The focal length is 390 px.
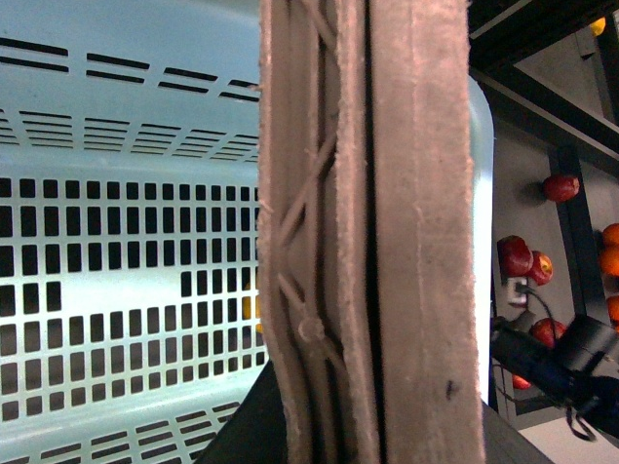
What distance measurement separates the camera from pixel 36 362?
0.890 feet

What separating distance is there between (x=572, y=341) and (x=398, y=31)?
48.2 cm

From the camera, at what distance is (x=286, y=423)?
71 millimetres

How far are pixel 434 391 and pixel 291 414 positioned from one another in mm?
26

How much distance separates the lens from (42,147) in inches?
10.21

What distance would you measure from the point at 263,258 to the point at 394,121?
3.5cm

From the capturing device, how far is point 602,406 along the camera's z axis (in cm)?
39.0

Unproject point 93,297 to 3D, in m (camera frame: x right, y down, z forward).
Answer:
(-0.162, 0.049, 0.288)

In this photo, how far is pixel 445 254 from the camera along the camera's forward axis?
0.066 meters

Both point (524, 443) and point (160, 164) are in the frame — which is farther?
point (160, 164)

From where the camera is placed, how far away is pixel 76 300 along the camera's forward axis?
283 mm

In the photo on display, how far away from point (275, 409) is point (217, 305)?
10.96 inches

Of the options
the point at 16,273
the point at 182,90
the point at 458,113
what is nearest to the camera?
the point at 458,113

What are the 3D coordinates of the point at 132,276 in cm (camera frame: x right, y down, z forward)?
(-13.8, 3.5, 30.1)

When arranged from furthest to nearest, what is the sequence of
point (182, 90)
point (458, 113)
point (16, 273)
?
1. point (16, 273)
2. point (182, 90)
3. point (458, 113)

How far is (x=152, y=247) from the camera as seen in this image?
0.308m

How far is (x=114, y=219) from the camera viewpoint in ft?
0.961

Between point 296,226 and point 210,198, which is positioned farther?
point 210,198

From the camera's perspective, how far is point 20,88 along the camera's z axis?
0.543ft

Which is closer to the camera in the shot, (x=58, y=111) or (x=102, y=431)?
(x=58, y=111)

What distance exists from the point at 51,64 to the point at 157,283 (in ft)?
0.636

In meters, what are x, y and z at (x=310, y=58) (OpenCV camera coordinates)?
(0.000, -0.033, 0.074)

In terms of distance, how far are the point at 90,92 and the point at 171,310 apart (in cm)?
19.2
